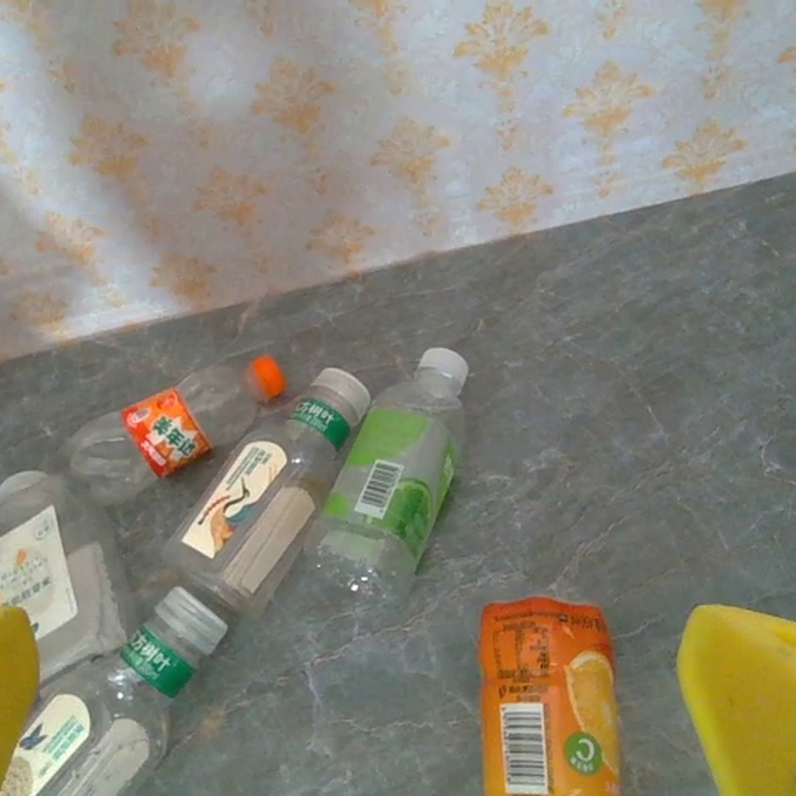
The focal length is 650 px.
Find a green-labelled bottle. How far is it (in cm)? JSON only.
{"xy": [390, 481], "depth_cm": 35.9}
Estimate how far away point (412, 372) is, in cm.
47.8
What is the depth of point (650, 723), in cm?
30.8
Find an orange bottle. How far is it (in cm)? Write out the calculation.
Location: (548, 698)
Opposite edges: (479, 699), (614, 695)
Size in the image = √((614 − 479)² + (699 − 695)²) = 135 px
Actual size ≈ 5.8 cm
Distance = focal length × actual size / size in the image = 650 × 5.8 / 135 = 27.9 cm
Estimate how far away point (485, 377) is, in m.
0.457
